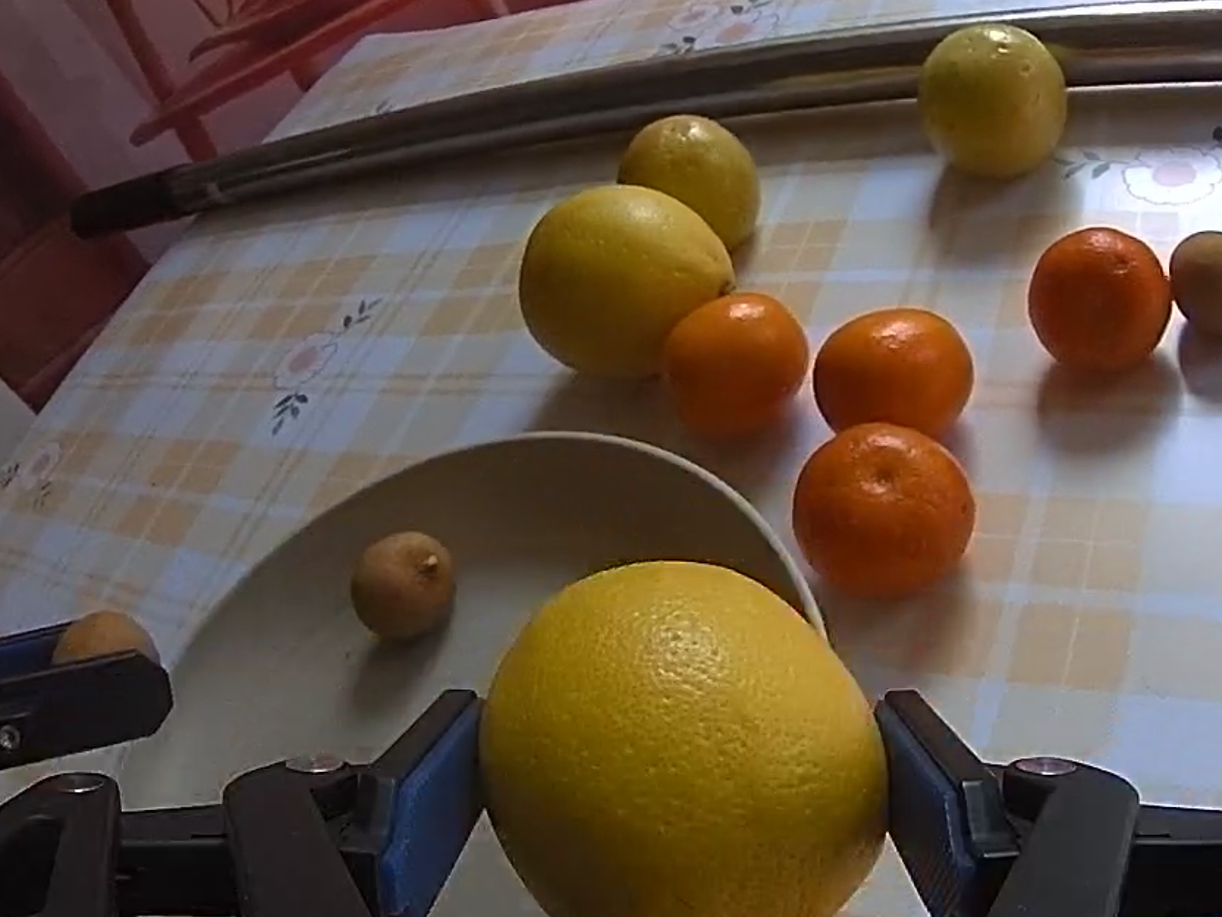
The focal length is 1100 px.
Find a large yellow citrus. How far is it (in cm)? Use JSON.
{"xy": [690, 769], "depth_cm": 11.1}
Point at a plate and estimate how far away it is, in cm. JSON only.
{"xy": [499, 461], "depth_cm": 28.8}
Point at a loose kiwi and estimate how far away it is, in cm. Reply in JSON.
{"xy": [1221, 280], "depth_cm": 24.0}
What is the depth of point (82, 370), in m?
0.509
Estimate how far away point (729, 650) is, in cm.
11.9
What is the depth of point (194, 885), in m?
0.084
